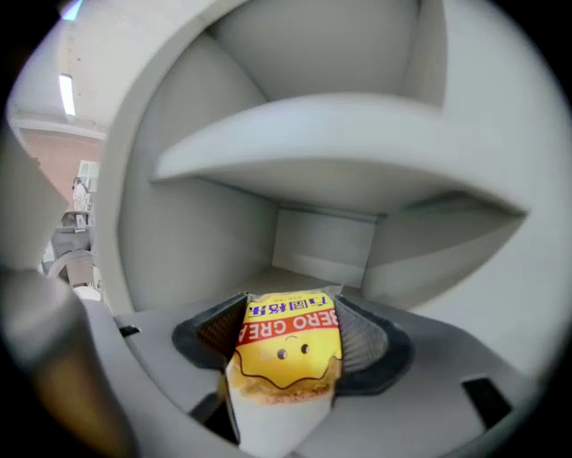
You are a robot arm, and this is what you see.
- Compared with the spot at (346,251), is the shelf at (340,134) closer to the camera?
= Yes
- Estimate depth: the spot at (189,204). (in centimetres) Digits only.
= 16.1
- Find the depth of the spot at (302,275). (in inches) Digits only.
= 15.5
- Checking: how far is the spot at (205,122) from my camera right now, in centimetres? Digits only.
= 14.2
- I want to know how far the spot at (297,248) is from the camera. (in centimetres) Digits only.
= 40.0
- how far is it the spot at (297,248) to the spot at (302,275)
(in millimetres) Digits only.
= 83
